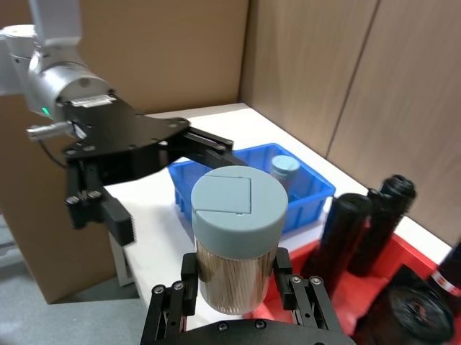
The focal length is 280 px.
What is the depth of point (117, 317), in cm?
95.1
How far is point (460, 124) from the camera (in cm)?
44.0
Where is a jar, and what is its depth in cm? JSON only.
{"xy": [238, 244], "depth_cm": 12.1}
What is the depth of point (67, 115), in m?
0.219
